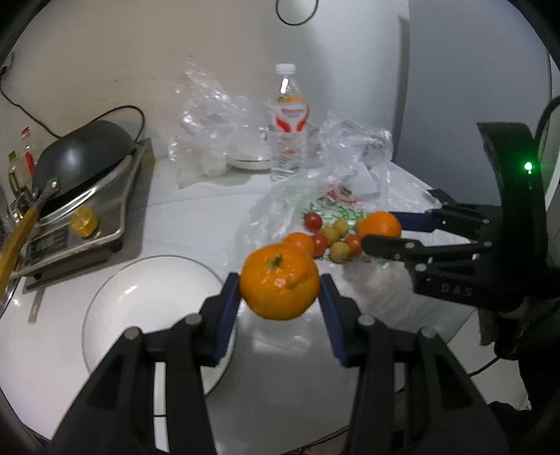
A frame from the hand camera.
farther one between the spot at pixel (323,251) and the spot at pixel (414,71) - The spot at pixel (414,71)
camera depth of the spot at pixel (280,368) - 161 mm
the spot at pixel (187,247) z distance from camera - 281 mm
depth excess of the spot at pixel (337,62) over the spot at pixel (197,171) - 162 mm
the spot at pixel (362,211) range from camera - 324 mm
